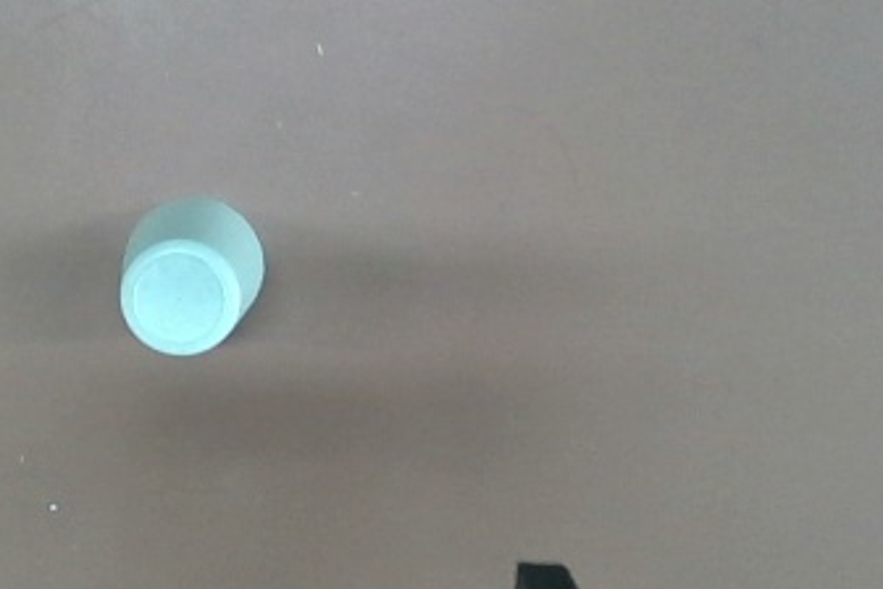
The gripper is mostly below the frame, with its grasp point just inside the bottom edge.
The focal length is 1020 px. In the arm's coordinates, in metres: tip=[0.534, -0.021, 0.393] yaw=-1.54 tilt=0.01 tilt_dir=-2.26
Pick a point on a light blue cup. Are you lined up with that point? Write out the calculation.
Light blue cup: at (195, 253)
Spot straight below the gripper: (260, 237)
Error right in the picture ≈ -0.029 m
Error up in the picture ≈ 0.005 m
Picture right, in the arm's axes = (cos(yaw), sin(yaw)) = (cos(-1.54), sin(-1.54)) = (0.031, -1.000)
Picture up, in the arm's axes = (-sin(yaw), cos(yaw)) = (1.000, 0.031)
Move = error right × picture right + error up × picture up = -0.029 × (0.031, -1.000) + 0.005 × (1.000, 0.031) = (0.004, 0.029) m
New position = tip + move = (0.534, -0.021) + (0.004, 0.029) = (0.538, 0.008) m
Length of the move = √(0.004² + 0.029²) = 0.029 m
Lined up (within 0.02 m)? 0.029 ≥ 0.02, so no
